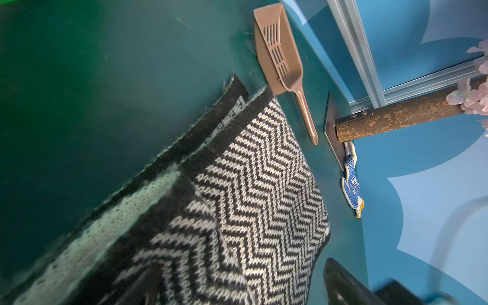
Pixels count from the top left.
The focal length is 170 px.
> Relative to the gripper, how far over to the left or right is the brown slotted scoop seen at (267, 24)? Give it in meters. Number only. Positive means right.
0.031
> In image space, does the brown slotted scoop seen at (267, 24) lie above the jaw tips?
yes
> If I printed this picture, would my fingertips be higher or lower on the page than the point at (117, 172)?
lower
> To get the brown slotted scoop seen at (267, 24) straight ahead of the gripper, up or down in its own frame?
up
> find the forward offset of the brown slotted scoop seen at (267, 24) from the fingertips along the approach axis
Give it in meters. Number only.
0.190
